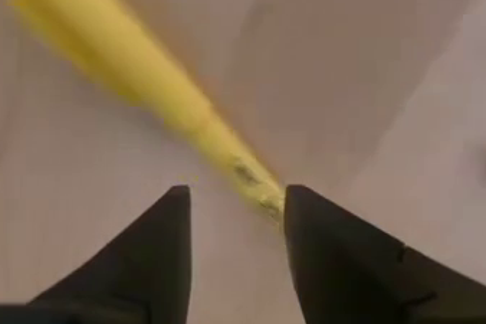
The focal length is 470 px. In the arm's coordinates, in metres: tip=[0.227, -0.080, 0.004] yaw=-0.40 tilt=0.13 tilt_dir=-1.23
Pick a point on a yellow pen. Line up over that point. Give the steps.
Yellow pen: at (108, 35)
Spot straight below the gripper: (223, 186)
Error right in the image ≈ -0.026 m
Error up in the image ≈ 0.041 m
Image right, in the arm's axes = (cos(yaw), sin(yaw)) = (cos(-0.40), sin(-0.40)) = (0.921, -0.389)
Image up, in the arm's axes = (-sin(yaw), cos(yaw)) = (0.389, 0.921)
Move = error right · image right + error up · image up = -0.026 · (0.921, -0.389) + 0.041 · (0.389, 0.921) = (-0.008, 0.048) m
Target = tip + move = (0.227, -0.080) + (-0.008, 0.048) = (0.219, -0.032) m
Length of the move = √((-0.008)² + 0.048²) = 0.049 m
Already lined up (within 0.02 m)? 0.049 ≥ 0.02, so no
